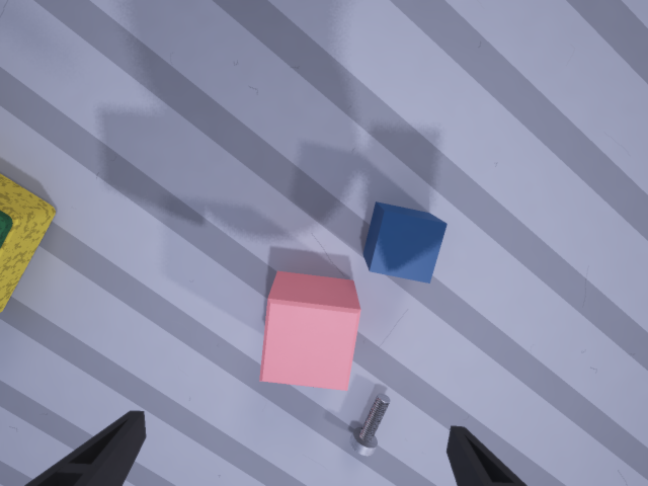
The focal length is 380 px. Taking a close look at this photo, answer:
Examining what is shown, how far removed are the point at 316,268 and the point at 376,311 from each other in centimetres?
4.1

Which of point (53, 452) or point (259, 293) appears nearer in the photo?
point (259, 293)

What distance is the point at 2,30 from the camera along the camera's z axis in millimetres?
175

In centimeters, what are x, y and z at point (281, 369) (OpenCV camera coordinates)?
(-1.9, 5.7, 17.3)

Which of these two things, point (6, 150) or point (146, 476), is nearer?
point (6, 150)

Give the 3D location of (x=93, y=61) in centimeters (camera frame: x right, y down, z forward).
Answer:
(-10.7, -8.5, 17.9)

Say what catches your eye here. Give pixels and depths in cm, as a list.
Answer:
- bolt (366,432): 21.7 cm
- block (403,242): 17.1 cm
- cube (310,331): 16.8 cm

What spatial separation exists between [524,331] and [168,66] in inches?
9.03

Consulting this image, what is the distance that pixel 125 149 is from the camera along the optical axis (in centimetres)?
18.9

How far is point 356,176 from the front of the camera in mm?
192

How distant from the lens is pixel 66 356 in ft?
0.708

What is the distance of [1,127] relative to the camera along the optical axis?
18.6cm

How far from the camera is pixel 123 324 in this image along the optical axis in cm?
21.1

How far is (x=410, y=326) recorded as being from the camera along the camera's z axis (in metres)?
0.213

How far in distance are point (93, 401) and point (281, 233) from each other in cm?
15.0

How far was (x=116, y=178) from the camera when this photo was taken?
0.192m

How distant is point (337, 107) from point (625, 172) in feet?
0.485

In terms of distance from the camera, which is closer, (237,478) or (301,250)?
(301,250)
